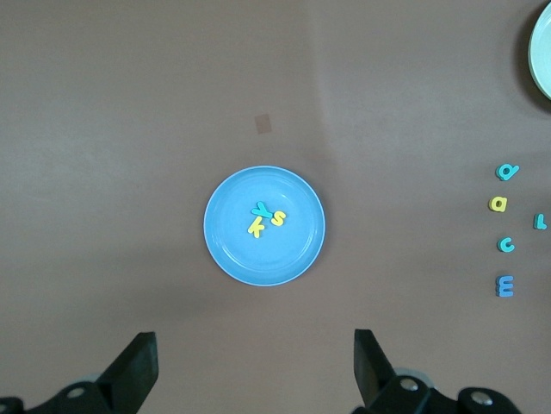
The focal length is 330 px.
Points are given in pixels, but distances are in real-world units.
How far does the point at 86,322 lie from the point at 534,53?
86.8cm

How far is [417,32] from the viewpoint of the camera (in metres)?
0.537

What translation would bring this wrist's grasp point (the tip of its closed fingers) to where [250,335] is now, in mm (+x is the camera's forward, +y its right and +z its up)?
(422, -39, -156)

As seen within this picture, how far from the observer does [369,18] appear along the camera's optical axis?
53.6cm

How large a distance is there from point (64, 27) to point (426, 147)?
0.628 meters

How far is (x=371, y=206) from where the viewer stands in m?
0.564

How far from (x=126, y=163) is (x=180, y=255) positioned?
0.589 feet

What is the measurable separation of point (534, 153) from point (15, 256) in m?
0.904

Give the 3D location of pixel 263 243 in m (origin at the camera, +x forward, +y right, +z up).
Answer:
(0.565, -0.024, -0.055)

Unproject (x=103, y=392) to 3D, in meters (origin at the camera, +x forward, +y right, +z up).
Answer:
(0.109, -0.057, -0.060)

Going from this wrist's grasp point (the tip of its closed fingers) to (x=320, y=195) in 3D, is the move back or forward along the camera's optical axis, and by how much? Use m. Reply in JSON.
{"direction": "forward", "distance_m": 0.398}

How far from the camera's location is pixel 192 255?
0.574 metres

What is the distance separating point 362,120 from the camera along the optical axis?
0.551m

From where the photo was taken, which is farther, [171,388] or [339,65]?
[171,388]

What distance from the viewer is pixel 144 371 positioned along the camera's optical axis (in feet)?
0.442

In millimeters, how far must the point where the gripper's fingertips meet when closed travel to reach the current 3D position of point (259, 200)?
402

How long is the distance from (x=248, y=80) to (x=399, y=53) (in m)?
0.251

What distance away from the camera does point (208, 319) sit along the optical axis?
1.917 feet

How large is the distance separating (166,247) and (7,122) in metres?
0.336

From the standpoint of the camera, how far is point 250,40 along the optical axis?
1.771ft

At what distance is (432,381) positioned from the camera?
0.591m

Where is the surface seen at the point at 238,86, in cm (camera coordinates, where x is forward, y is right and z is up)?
(54.7, -6.6, 20.3)

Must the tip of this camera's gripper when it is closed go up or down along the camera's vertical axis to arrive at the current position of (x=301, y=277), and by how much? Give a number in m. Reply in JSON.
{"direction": "down", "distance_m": 0.052}

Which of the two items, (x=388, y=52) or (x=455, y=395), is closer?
(x=388, y=52)
